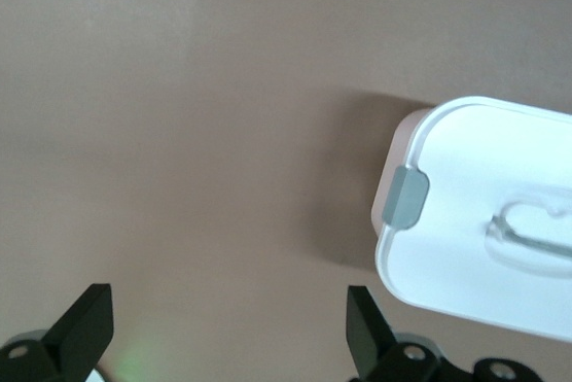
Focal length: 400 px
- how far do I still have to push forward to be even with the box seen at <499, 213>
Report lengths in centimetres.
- 25.3 centimetres ahead.
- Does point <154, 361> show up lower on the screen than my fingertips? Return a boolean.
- True.
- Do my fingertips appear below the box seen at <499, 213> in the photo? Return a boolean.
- True.
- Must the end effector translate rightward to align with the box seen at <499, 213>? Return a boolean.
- True
